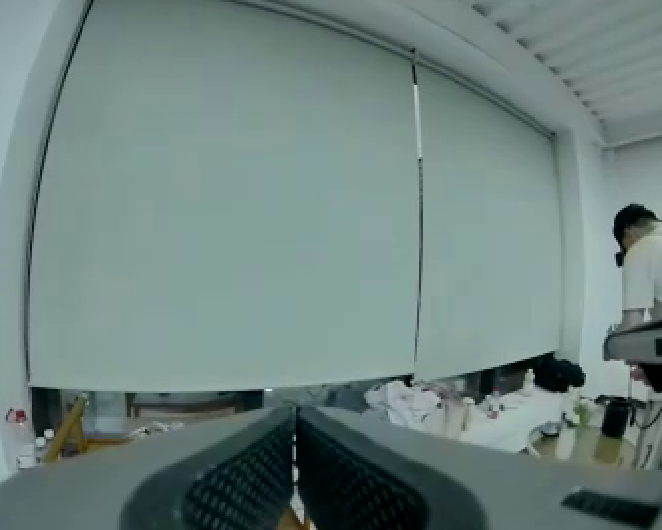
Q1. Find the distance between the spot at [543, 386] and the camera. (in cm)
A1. About 209.9 cm from the camera.

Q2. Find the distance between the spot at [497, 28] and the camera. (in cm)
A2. About 161.0 cm from the camera.

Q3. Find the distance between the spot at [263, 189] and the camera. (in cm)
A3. About 117.3 cm from the camera.

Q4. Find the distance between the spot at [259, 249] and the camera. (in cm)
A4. About 116.1 cm from the camera.

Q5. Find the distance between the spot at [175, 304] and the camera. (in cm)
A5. About 101.3 cm from the camera.

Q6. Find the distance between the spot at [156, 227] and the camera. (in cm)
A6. About 98.5 cm from the camera.

